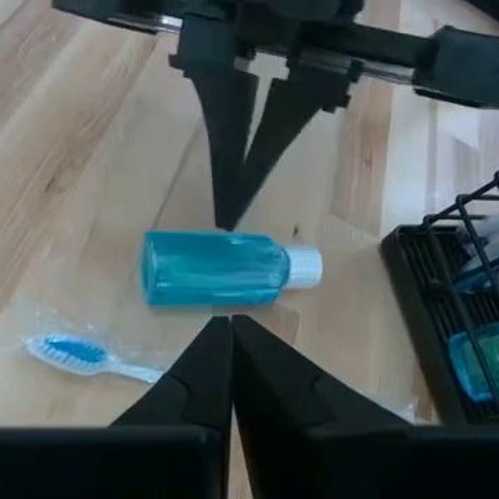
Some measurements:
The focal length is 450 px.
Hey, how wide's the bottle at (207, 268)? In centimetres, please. Roughly 3.4 cm
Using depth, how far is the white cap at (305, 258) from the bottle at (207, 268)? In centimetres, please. Roughly 5.7 cm
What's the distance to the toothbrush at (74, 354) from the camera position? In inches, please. Roughly 6.8 in
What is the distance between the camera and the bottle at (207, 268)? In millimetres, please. Roughly 208 mm
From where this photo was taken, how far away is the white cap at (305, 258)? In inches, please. Roughly 9.1 in
